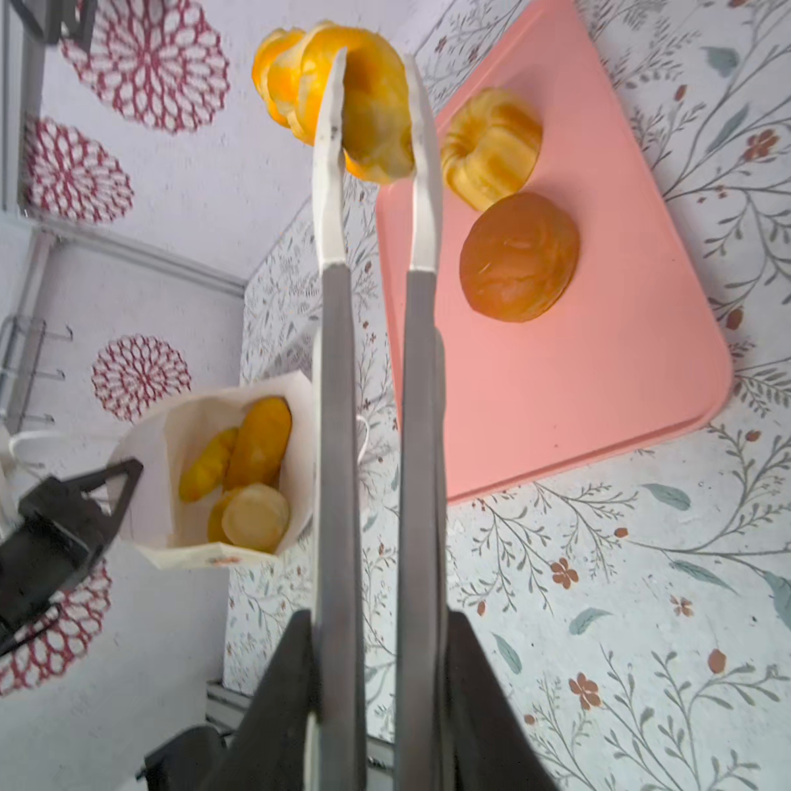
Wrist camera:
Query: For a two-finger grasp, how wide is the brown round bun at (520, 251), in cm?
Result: around 8.3 centimeters
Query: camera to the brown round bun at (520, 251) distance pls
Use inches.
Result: around 12.5 inches
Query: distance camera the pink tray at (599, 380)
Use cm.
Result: around 29.7 centimeters
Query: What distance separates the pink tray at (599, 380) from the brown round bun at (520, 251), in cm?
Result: around 10.1 centimeters
